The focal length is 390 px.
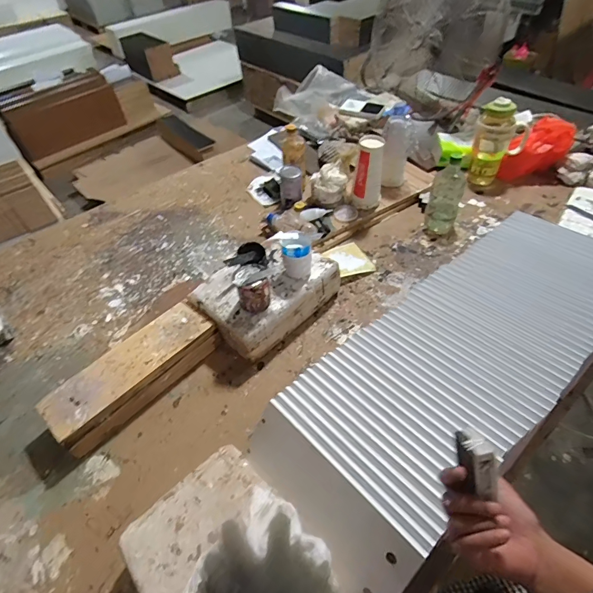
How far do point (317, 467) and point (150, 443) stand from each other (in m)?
0.315

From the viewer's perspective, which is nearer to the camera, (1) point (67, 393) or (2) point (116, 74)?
(1) point (67, 393)

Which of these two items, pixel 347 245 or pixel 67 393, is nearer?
pixel 67 393

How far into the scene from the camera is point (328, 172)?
3.311ft

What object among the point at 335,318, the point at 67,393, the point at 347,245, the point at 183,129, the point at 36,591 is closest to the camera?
the point at 36,591

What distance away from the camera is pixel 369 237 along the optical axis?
101.5cm

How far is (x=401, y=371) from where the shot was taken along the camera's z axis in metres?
0.634

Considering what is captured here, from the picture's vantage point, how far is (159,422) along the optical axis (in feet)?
2.307

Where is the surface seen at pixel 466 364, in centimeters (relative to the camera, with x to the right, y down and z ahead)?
(27.4, 11.0, 63.0)

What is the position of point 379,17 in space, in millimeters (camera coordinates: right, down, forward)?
(257, -864, 1206)

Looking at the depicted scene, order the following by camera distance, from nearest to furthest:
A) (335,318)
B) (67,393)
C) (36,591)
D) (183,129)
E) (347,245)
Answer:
(36,591), (67,393), (335,318), (347,245), (183,129)

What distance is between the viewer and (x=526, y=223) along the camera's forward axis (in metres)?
0.824

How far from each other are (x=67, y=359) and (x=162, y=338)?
22.6 centimetres

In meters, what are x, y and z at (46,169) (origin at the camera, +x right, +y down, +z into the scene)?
(-1.561, -0.793, 2.414)

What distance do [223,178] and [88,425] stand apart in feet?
2.566

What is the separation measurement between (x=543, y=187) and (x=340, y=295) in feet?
2.173

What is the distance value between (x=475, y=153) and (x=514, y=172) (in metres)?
0.117

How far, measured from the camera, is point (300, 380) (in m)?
0.639

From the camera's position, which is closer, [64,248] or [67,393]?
[67,393]

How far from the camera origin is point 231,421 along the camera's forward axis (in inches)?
27.55

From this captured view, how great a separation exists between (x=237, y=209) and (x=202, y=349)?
1.560ft

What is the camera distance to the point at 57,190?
245.0 centimetres

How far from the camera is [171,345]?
73.7 cm
